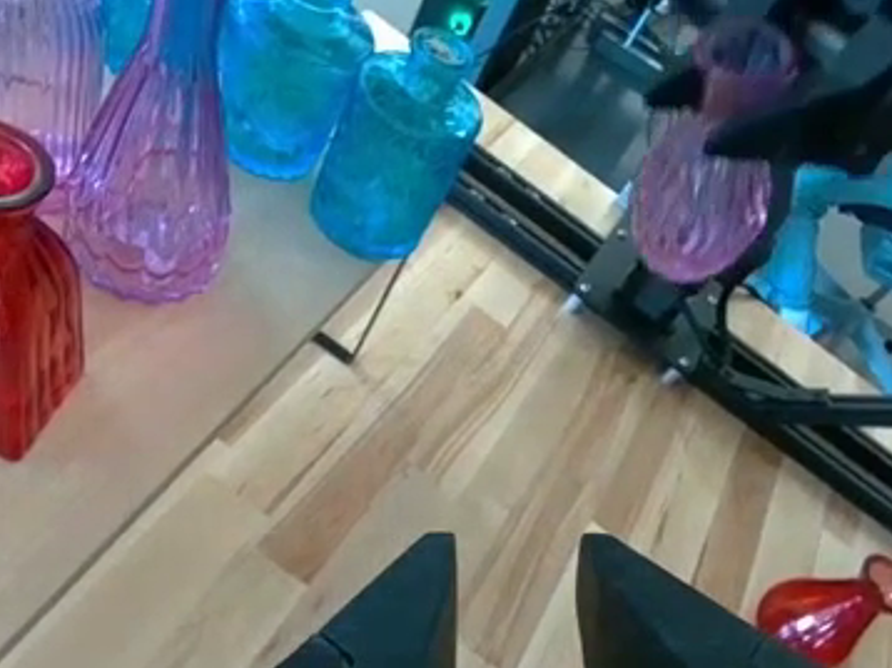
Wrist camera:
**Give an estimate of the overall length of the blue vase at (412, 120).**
roughly 0.115 m

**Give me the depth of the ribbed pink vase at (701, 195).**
roughly 0.338 m

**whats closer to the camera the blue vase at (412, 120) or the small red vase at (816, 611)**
the blue vase

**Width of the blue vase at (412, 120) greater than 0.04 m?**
yes

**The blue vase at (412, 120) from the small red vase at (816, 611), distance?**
roughly 0.421 m

